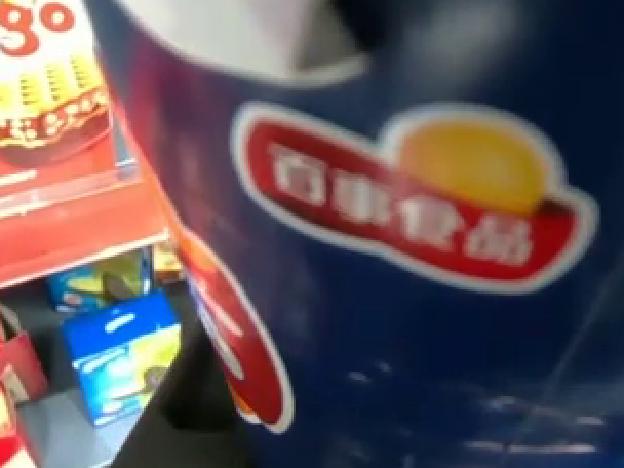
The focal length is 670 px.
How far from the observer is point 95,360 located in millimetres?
610

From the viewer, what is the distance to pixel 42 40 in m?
0.29

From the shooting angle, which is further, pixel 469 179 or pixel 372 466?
pixel 372 466

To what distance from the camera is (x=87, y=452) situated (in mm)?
677

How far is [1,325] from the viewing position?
63.7 centimetres

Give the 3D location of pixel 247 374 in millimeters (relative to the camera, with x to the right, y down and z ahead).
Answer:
(-6, 13, 66)

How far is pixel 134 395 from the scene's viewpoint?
68.6cm

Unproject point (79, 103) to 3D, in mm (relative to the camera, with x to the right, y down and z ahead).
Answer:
(-105, -60, 324)

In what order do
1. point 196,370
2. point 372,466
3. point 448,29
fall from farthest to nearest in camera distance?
point 196,370
point 372,466
point 448,29

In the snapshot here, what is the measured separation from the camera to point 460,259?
0.04 m

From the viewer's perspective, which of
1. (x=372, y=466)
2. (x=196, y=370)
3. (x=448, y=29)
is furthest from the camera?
(x=196, y=370)

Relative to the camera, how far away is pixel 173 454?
0.08 meters

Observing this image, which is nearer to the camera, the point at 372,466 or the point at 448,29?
the point at 448,29

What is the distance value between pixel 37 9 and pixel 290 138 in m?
0.28

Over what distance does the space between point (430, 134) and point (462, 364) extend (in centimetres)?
2.1

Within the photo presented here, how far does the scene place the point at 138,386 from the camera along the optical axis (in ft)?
2.22

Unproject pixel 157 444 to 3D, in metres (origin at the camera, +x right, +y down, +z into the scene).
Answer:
(-0.019, 0.026, 0.085)

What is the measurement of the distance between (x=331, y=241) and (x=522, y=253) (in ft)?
0.04

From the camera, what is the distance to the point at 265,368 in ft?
0.20

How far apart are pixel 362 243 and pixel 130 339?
0.60 metres

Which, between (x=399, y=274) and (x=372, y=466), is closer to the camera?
(x=399, y=274)
